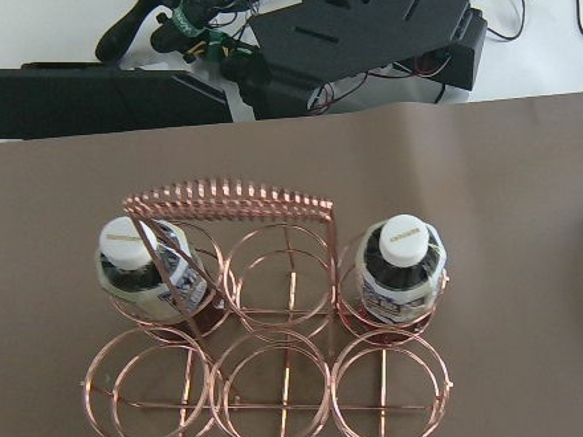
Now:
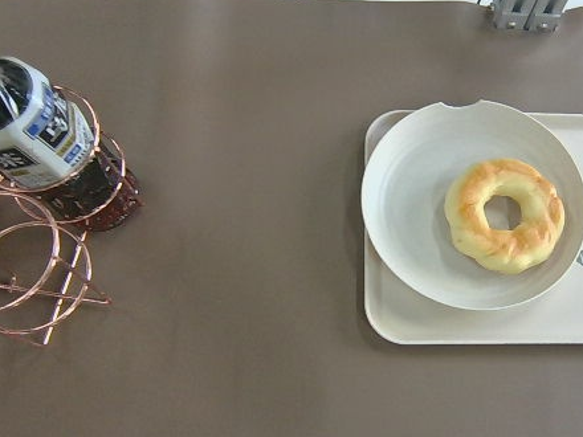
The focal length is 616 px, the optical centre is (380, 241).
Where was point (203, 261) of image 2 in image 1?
[494, 356]
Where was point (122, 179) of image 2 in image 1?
hidden
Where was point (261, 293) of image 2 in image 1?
[553, 378]
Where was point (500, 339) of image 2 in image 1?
out of view
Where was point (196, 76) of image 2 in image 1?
[436, 185]
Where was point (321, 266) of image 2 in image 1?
out of view
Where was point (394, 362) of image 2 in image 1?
out of view
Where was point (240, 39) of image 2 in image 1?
[464, 145]
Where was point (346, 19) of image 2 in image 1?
[549, 113]
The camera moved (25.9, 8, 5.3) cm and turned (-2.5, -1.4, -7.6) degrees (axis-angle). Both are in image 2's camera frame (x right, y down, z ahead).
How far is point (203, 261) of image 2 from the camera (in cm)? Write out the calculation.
Same point in image 1: (494, 356)
Lens distortion: small
Corrected for the turn = (494, 356) rotated by (2.5, 1.4, 7.6) degrees = (494, 344)
Disparity in x = 494 - 203 = 291 px
Pixels from centre = 494 - 380 = 114 px
Depth = (focal length × move right - pixels from centre × move ahead) / disparity = (616 × 25.9 - 114 × 5.3) / 291 = (15954.4 - 604.2) / 291 = 15350.2 / 291 = 52.7 cm
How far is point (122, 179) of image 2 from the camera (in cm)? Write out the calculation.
Same point in image 1: hidden, so can't triangulate
Depth by eye ≈ 49.1 cm
